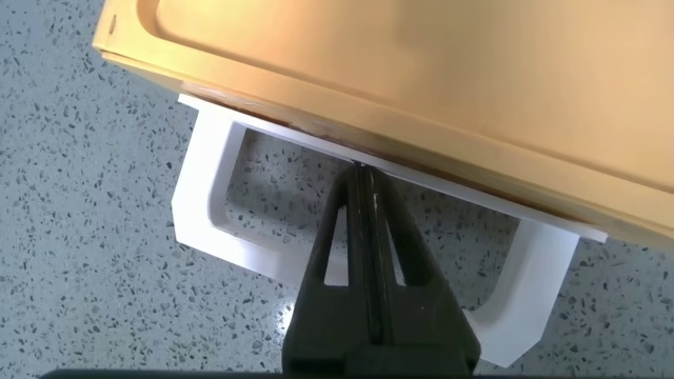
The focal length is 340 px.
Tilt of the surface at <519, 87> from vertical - 84°
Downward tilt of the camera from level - 83°
